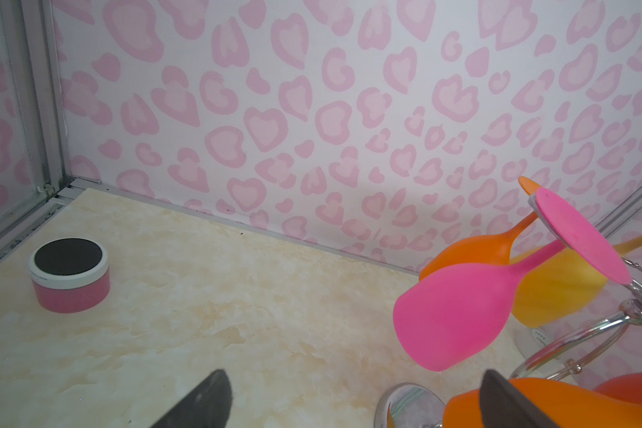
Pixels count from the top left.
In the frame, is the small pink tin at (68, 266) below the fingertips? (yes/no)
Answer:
No.
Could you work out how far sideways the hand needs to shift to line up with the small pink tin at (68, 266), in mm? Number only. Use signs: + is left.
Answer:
305
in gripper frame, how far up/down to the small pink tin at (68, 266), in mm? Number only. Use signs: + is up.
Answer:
-69
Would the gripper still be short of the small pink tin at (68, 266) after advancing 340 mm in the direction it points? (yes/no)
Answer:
No.
